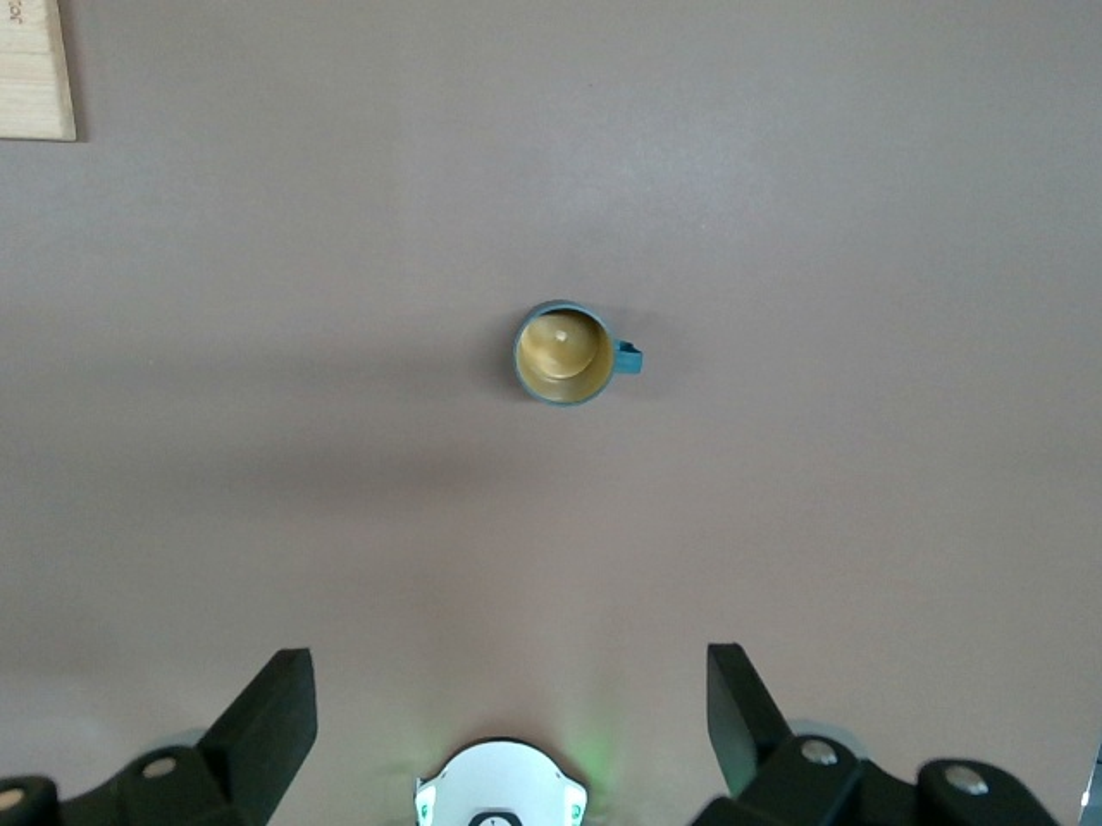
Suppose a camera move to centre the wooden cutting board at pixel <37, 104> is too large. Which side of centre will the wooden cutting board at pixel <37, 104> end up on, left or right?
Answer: right
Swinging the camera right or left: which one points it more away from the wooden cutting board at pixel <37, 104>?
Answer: right
